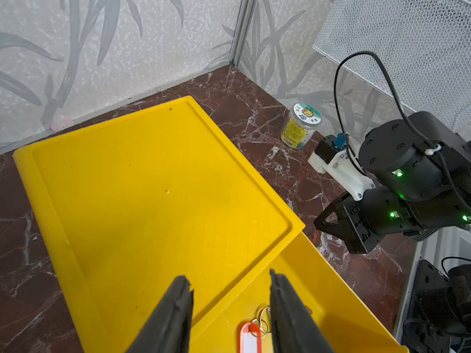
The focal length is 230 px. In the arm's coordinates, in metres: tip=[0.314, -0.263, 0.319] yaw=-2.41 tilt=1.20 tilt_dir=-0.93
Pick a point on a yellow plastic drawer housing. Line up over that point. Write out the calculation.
Yellow plastic drawer housing: pixel (153, 204)
Going straight down, the gripper lands at: (201, 320)
Error right in the image ~ -0.050 m
Error up in the image ~ 0.079 m
Image right, in the arm's axes = (cos(yaw), sin(yaw)) = (cos(-2.41), sin(-2.41)) = (-0.744, -0.668)
Image up, in the arm's axes = (-sin(yaw), cos(yaw)) = (0.668, -0.744)
Move = error right * image right + error up * image up = -0.050 * (-0.744, -0.668) + 0.079 * (0.668, -0.744) = (0.090, -0.025) m
Goal = tip + move = (0.314, -0.263) + (0.090, -0.025) = (0.404, -0.288) m
Distance to move = sqrt(0.090**2 + (-0.025)**2) = 0.093 m
Already lined up (within 0.02 m)? 0.093 >= 0.02, so no
